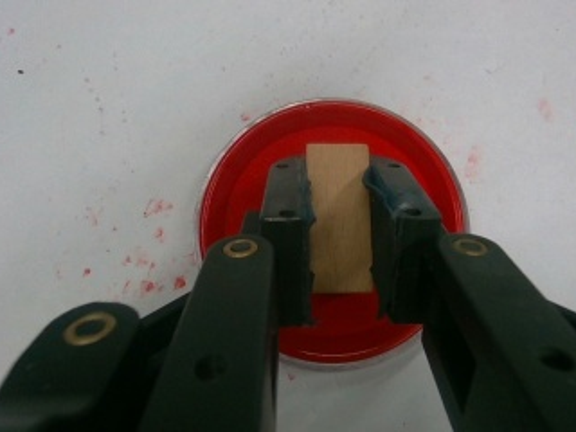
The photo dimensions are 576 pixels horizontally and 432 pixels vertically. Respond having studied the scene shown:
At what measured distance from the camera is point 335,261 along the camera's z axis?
4.01 inches

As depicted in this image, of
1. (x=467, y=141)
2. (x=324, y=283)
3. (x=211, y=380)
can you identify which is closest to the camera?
(x=211, y=380)

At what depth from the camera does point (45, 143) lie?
5.43 inches

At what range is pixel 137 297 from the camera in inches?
4.97

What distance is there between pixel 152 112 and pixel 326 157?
0.224 feet

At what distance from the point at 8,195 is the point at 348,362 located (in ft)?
0.40

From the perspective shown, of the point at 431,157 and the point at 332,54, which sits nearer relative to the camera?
the point at 431,157

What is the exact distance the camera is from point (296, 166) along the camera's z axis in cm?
10.5

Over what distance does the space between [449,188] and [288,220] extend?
0.05 metres

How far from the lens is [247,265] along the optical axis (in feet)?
0.24

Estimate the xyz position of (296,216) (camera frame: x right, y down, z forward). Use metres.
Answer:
(0.002, 0.000, 0.081)

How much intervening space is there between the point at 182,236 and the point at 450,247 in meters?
0.08

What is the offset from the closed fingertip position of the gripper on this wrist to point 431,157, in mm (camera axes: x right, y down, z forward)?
(29, -12, 3)

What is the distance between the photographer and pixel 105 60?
0.14 metres

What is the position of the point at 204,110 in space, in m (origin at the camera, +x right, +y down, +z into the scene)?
(-0.028, -0.036, 0.135)

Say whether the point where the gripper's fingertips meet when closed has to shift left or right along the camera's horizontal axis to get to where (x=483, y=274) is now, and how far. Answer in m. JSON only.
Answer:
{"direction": "right", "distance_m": 0.023}

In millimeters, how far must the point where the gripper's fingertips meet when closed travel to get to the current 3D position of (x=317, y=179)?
8

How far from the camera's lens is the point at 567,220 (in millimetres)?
119

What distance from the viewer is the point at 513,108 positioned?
12.7 centimetres

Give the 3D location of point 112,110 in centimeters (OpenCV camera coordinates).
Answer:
(-6.0, -3.6, 13.8)

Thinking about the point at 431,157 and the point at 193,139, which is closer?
the point at 431,157

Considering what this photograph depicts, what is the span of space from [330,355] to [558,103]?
0.11 metres

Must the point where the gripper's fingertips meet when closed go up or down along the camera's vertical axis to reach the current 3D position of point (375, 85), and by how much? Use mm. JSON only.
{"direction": "up", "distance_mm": 40}

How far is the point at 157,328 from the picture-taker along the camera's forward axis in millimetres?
72

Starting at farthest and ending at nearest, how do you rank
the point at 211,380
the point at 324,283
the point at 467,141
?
the point at 467,141, the point at 324,283, the point at 211,380

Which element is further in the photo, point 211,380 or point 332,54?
point 332,54
